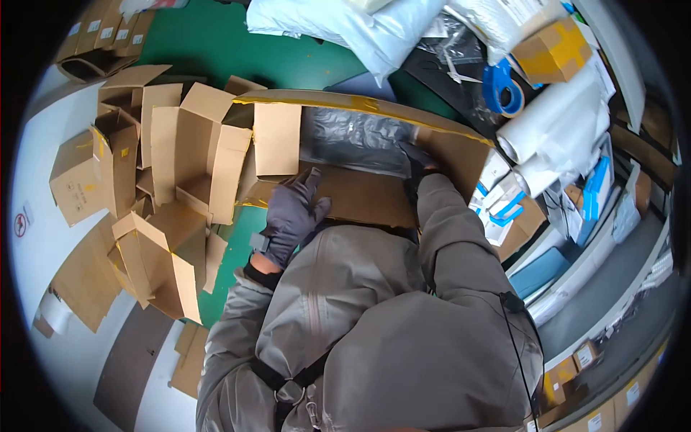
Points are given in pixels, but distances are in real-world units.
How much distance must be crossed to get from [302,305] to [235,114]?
70.3 centimetres

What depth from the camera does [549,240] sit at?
1.04m

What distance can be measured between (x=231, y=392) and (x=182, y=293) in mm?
883

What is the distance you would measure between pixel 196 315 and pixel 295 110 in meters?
0.98

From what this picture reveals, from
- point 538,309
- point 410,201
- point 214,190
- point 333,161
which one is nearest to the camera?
point 410,201

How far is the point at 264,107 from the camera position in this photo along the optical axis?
457 mm

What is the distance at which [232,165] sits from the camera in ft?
2.44

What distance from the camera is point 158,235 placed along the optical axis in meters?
0.55

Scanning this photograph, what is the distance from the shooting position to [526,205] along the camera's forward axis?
3.044 ft

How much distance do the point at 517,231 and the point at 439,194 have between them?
107.5 cm

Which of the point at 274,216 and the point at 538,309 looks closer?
the point at 274,216

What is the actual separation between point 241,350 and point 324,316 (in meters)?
0.16

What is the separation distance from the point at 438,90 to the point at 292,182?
15.83 inches

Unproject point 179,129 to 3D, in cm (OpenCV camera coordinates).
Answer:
(-89.7, -47.4, 82.6)

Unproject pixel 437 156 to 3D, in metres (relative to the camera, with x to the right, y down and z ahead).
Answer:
(0.232, -0.171, 0.543)

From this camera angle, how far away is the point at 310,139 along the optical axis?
72.1 centimetres

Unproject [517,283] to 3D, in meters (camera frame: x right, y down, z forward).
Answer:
(1.153, 0.440, 1.163)

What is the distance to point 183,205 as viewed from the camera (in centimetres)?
84.1

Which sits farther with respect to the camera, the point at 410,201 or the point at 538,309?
the point at 538,309

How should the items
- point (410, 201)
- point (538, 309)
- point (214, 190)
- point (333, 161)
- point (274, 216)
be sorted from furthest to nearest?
point (538, 309) → point (214, 190) → point (333, 161) → point (410, 201) → point (274, 216)

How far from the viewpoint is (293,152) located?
536 mm

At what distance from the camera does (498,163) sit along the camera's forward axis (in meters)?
0.84

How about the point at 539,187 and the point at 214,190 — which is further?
the point at 214,190
